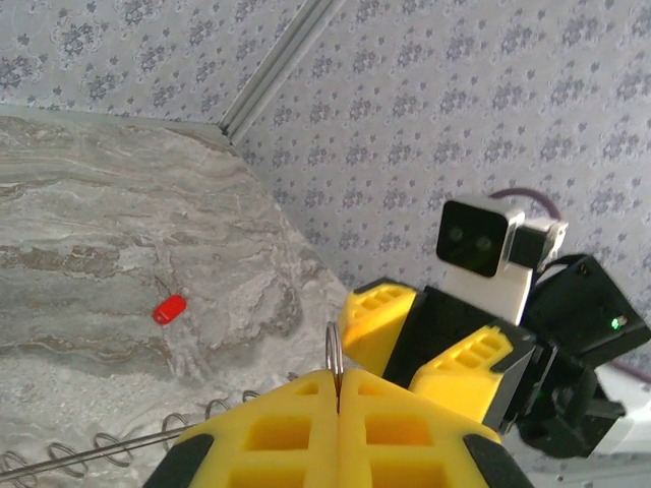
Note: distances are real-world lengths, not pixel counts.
Say how far the spot at (x=604, y=139) is from the spot at (x=593, y=104). Use a full sentence. From the spot at (x=604, y=139) to the spot at (x=593, y=104) it is 58 millimetres.
Camera-wise, the worktop near (x=93, y=203) or the spot at (x=302, y=358), which is closer? Use a full sentence. Of the worktop near (x=93, y=203) and the spot at (x=302, y=358), the lower depth value goes to the worktop near (x=93, y=203).
What is the distance between the camera and the red key near (x=170, y=308)? Use a full sentence. From the viewpoint of this photo, the red key near (x=170, y=308) is 459 millimetres away.
